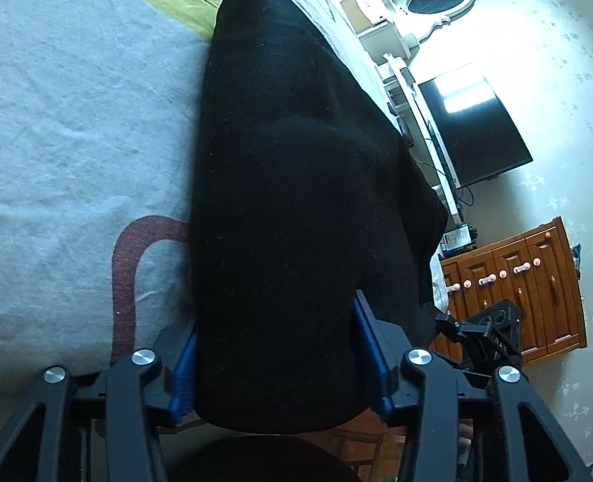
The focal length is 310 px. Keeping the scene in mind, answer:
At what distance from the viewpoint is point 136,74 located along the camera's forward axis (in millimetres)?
106

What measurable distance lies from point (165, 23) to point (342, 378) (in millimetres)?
185

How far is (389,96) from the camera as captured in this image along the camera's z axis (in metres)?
1.94

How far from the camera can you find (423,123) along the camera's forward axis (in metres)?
1.71

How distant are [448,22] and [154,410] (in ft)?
9.66

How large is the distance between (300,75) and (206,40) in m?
0.07

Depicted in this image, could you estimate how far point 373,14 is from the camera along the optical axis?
73.27 inches

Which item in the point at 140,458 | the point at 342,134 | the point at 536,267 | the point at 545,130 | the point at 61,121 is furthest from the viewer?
the point at 545,130

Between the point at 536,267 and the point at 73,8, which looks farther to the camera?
the point at 536,267

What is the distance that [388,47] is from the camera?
197.5cm

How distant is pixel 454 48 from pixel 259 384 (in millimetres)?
2698

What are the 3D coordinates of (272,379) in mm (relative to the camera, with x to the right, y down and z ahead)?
(-7, 43, 92)

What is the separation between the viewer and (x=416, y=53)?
6.852 ft

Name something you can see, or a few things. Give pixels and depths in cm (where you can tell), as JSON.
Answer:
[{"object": "bed", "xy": [18, 134]}, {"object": "black pants", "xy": [299, 194], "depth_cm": 11.1}]

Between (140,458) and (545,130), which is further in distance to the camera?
(545,130)

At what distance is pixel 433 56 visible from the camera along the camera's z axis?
2.00 m

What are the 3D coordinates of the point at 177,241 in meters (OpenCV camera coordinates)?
(-0.042, 0.001, 0.106)

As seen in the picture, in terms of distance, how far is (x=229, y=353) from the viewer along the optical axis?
92 mm
